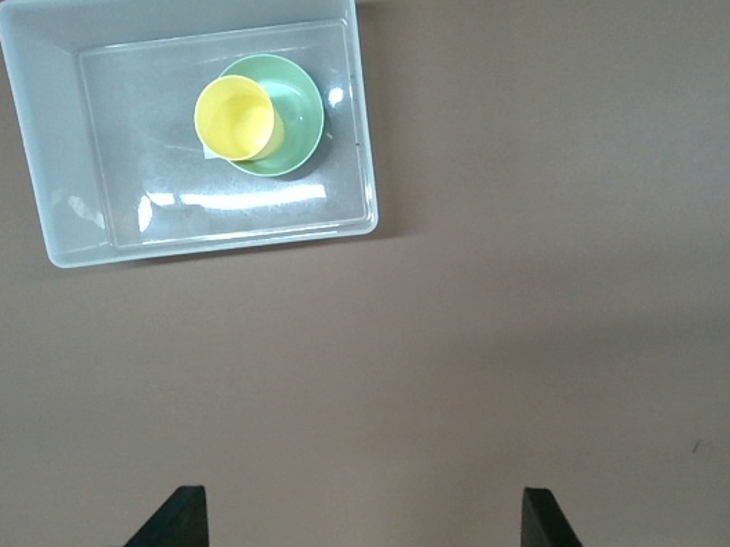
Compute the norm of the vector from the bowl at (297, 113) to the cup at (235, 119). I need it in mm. Around 76 millimeters, point to point.
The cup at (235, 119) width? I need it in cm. roughly 7.7 centimeters
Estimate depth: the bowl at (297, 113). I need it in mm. Approximately 587 millimeters.
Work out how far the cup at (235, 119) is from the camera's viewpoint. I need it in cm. It's roughly 53.9 centimeters from the lens.
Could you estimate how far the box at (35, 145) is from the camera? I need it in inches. I'd say 19.8 inches.
